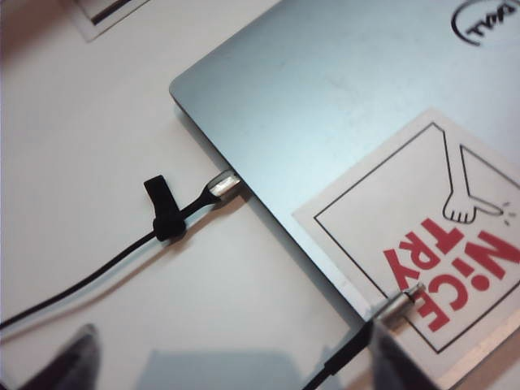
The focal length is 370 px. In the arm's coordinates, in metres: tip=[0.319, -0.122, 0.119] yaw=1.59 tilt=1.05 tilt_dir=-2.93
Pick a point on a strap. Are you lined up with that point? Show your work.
Strap: at (162, 210)
Spot straight below the gripper: (306, 372)
Gap right in the picture ≈ -0.081 m
Gap up in the picture ≈ 0.086 m
Picture right, in the arm's axes = (cos(yaw), sin(yaw)) = (cos(1.59), sin(1.59)) = (-0.019, 1.000)
Picture up, in the arm's axes = (-sin(yaw), cos(yaw)) = (-1.000, -0.019)
Move = gap right × picture right + gap up × picture up = -0.081 × (-0.019, 1.000) + 0.086 × (-1.000, -0.019) = (-0.084, -0.083) m
Target = tip + move = (0.319, -0.122) + (-0.084, -0.083) = (0.235, -0.205) m
Distance to move = √((-0.084)² + (-0.083)²) = 0.118 m
Lined up (within 0.02 m)? 0.118 ≥ 0.02, so no
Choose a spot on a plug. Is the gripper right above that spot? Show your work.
Plug: at (221, 186)
Spot straight below the gripper: (306, 372)
Gap right in the picture ≈ -0.041 m
Gap up in the picture ≈ 0.093 m
Picture right, in the arm's axes = (cos(yaw), sin(yaw)) = (cos(1.59), sin(1.59)) = (-0.019, 1.000)
Picture up, in the arm's axes = (-sin(yaw), cos(yaw)) = (-1.000, -0.019)
Move = gap right × picture right + gap up × picture up = -0.041 × (-0.019, 1.000) + 0.093 × (-1.000, -0.019) = (-0.092, -0.043) m
Target = tip + move = (0.319, -0.122) + (-0.092, -0.043) = (0.227, -0.165) m
Distance to move = √((-0.092)² + (-0.043)²) = 0.102 m
Lined up (within 0.02 m)? 0.102 ≥ 0.02, so no
